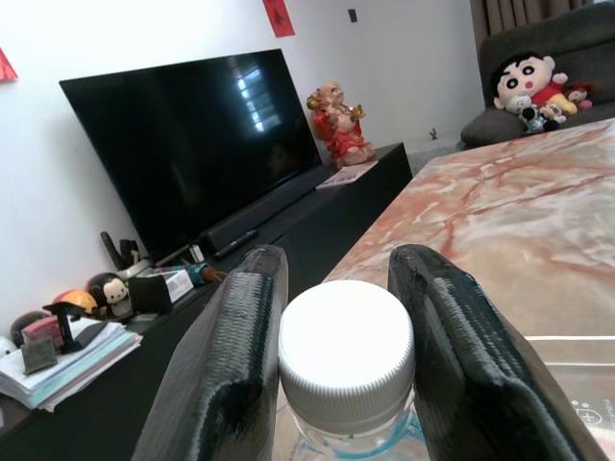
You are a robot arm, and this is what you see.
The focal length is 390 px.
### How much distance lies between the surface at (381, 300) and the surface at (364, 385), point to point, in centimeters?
~2.0 cm

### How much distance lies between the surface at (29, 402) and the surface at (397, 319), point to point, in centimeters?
~91.6 cm

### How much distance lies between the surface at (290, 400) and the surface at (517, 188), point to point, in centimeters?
~55.3 cm

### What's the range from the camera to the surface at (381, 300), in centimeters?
~8.2 cm

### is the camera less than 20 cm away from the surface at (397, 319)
yes

